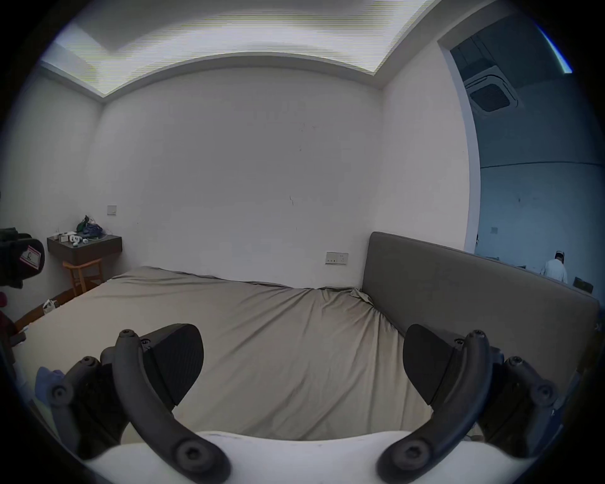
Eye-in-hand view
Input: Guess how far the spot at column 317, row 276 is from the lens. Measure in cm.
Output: 138.4
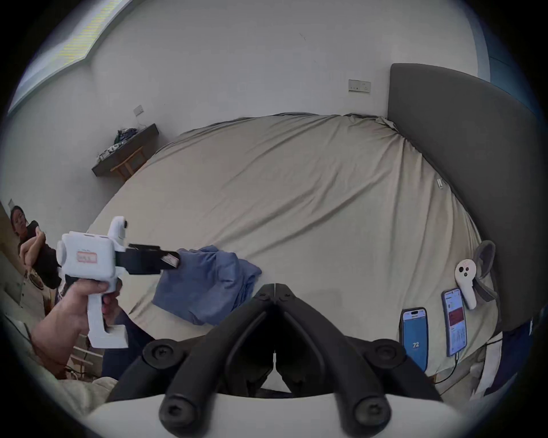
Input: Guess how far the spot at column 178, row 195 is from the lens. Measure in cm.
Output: 58.7
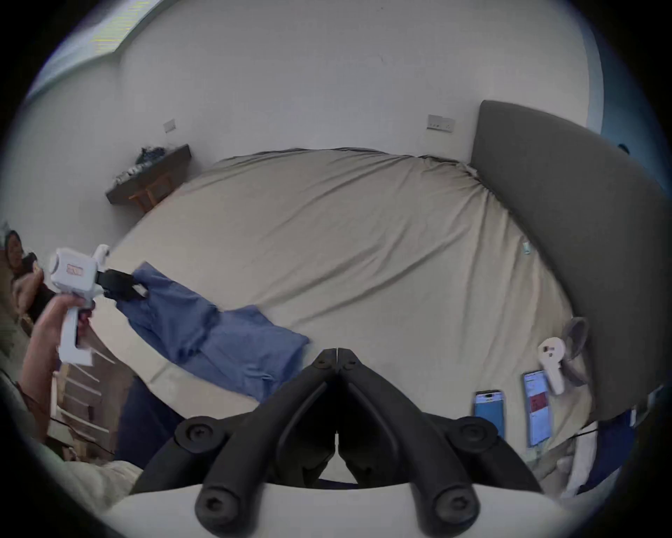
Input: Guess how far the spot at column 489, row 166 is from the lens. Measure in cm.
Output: 78.4
